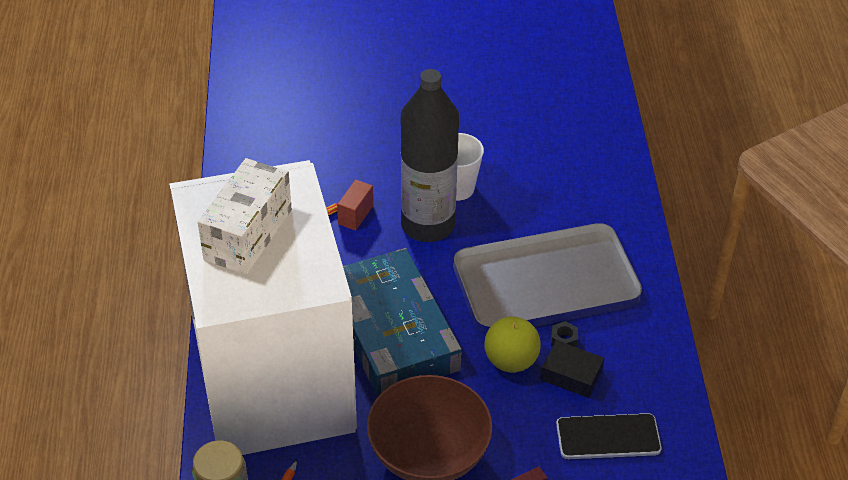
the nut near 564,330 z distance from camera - 2.14 m
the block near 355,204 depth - 2.26 m
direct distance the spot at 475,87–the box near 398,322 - 0.60 m
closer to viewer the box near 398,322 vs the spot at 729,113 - the box near 398,322
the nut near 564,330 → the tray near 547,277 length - 0.11 m
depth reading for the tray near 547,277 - 2.22 m
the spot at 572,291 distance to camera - 2.20 m
